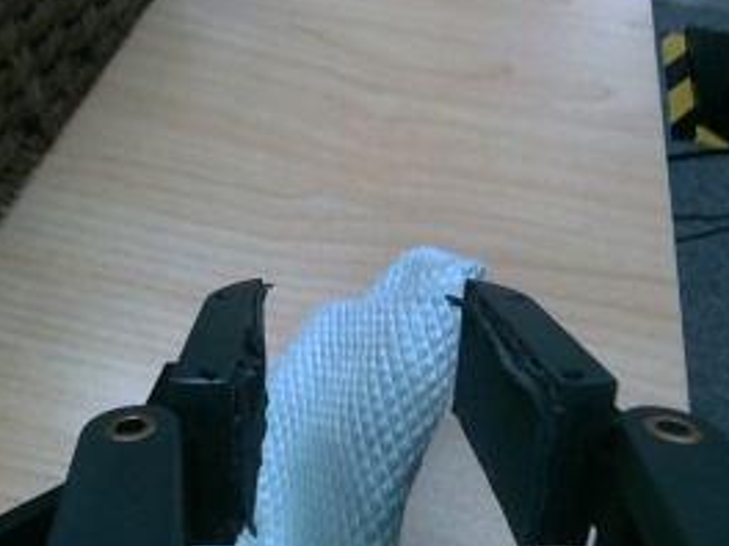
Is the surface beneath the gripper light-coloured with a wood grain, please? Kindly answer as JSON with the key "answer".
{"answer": "yes"}
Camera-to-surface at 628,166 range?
24.3 centimetres
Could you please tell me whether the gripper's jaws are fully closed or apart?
The gripper's jaws are apart, with a pale blue textured item between them.
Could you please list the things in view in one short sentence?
A black two-fingered gripper, a pale blue textured item, a light wood-grain surface, a dark woven item, a yellow-and-black striped marking and some dark cables on a grey floor are in view.
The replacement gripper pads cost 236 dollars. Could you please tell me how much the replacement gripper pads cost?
The replacement gripper pads cost 236 dollars.
